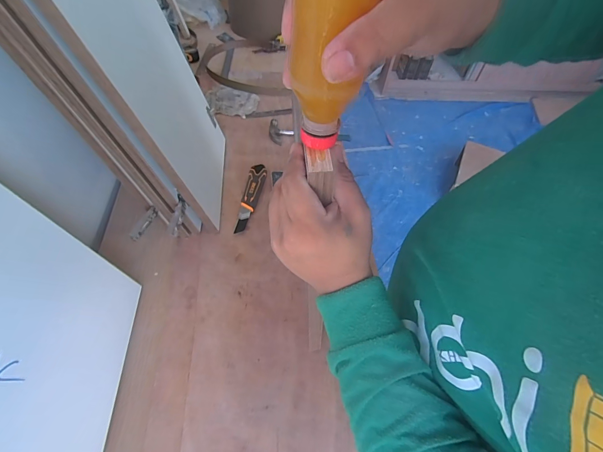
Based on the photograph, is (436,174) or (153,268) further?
(436,174)

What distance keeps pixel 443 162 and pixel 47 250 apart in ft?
6.449

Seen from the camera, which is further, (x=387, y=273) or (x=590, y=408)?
(x=387, y=273)

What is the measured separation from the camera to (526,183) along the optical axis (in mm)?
223

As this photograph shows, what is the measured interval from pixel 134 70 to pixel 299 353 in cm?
70.7

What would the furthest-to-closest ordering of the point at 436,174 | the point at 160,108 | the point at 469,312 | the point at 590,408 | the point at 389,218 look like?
the point at 436,174 → the point at 389,218 → the point at 160,108 → the point at 469,312 → the point at 590,408

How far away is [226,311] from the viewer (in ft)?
2.138

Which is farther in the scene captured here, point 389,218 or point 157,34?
point 389,218

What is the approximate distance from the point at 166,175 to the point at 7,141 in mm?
289

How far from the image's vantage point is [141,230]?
64.7 centimetres

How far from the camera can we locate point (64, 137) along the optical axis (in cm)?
66.1

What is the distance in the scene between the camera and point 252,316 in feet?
2.123

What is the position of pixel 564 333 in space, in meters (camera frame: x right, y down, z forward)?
(0.133, 0.054, 0.163)

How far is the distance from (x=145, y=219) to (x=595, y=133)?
2.228 ft

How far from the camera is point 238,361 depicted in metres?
0.596

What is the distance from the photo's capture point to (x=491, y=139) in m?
2.027

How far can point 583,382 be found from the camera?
147mm

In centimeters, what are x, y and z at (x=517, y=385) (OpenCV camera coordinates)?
(12.1, 8.9, 18.1)

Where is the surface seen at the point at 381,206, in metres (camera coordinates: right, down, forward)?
(0.419, -0.100, 1.686)

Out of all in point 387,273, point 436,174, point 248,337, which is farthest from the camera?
point 436,174

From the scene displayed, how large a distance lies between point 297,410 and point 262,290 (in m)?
0.233

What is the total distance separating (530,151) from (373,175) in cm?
162.2

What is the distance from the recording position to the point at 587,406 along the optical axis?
0.475ft
